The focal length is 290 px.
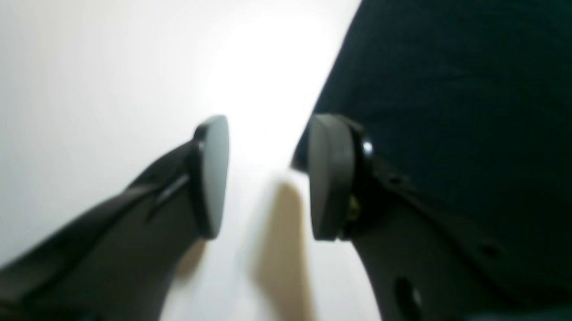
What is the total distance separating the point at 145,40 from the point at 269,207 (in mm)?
104

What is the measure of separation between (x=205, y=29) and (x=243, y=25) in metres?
0.020

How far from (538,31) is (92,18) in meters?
0.272

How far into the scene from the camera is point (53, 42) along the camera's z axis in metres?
0.134

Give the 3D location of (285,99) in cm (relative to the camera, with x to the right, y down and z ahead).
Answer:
(0.0, -3.1, 15.0)

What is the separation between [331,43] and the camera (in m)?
0.164

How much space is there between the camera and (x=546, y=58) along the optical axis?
19.4cm

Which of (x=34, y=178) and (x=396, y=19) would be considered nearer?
(x=34, y=178)

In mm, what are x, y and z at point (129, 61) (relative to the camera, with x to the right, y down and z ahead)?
(-77, -49, 139)

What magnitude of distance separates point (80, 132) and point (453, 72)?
0.201m

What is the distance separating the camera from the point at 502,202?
0.530 ft

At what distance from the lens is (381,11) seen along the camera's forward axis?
7.00 inches

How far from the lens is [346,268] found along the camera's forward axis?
13.6 centimetres

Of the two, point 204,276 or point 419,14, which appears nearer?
point 204,276

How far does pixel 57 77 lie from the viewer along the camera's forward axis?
0.429ft

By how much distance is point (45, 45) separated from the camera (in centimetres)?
13.3

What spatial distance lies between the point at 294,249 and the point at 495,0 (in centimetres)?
21.2

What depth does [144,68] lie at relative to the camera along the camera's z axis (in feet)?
0.459

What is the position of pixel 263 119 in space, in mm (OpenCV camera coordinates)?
(-11, -21, 145)

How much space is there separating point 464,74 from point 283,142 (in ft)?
0.394

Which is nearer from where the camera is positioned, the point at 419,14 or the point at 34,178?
the point at 34,178
